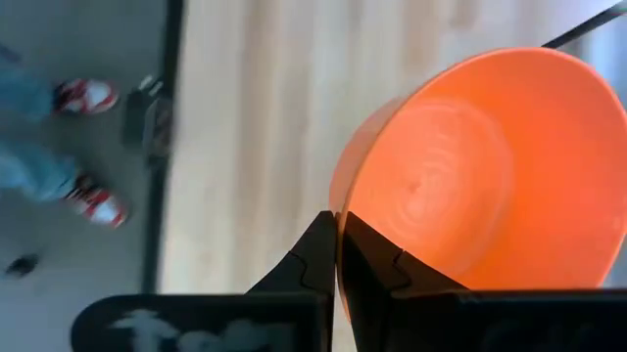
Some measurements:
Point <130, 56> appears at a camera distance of 0.34 m.
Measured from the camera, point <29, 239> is 0.37 m away.
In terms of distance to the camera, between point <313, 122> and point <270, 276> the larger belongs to point <313, 122>.
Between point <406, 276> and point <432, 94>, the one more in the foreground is point <406, 276>.
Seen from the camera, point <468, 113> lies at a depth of 0.14 m.
